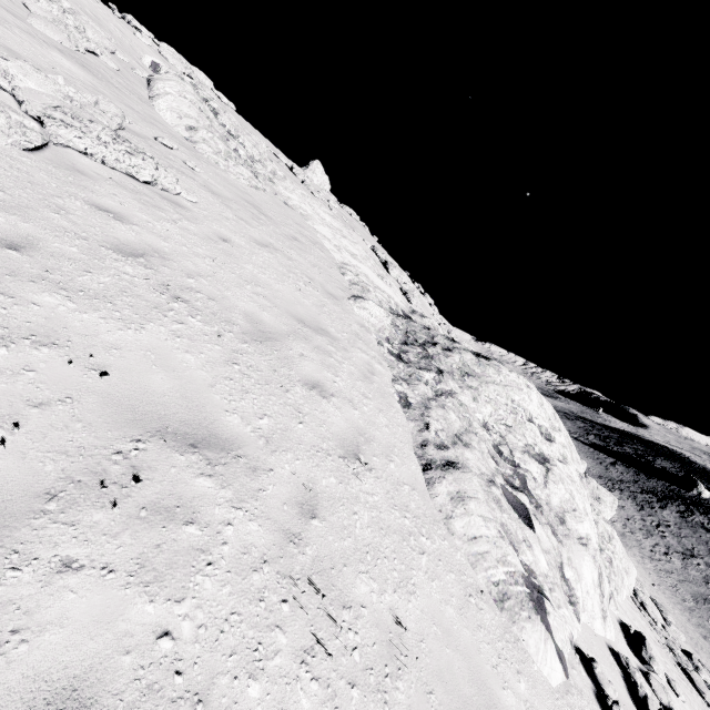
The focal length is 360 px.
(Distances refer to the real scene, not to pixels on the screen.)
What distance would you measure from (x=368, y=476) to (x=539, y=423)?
7.28 metres

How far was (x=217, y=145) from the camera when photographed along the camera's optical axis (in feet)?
42.5

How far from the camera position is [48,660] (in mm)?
1856

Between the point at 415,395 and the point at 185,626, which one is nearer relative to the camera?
the point at 185,626

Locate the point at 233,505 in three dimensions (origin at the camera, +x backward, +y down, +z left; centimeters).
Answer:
(-319, 135, 109)

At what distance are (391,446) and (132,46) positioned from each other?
22.5 meters

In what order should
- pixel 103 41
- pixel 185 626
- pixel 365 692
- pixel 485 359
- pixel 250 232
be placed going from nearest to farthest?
pixel 185 626 < pixel 365 692 < pixel 250 232 < pixel 485 359 < pixel 103 41

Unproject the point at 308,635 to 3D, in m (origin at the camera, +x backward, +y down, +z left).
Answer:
(-2.88, 2.27, 0.37)

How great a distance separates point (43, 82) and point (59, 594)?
29.4 feet

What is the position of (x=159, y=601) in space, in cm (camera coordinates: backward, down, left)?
(-234, 163, 129)

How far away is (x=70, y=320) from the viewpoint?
11.7ft

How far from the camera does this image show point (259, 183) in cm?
1377

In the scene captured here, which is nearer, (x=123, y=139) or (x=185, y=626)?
(x=185, y=626)

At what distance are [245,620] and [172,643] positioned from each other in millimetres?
533

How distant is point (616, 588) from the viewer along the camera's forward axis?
11297 mm

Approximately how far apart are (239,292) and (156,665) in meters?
5.25

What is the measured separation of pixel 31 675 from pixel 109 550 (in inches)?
25.7

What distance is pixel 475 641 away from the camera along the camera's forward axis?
13.7ft

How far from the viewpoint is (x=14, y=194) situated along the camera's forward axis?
4.48 m

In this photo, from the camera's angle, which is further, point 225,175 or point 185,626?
point 225,175

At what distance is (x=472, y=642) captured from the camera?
13.5 ft

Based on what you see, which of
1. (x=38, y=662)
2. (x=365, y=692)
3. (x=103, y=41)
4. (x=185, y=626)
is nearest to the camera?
(x=38, y=662)

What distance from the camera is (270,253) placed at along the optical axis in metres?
8.94
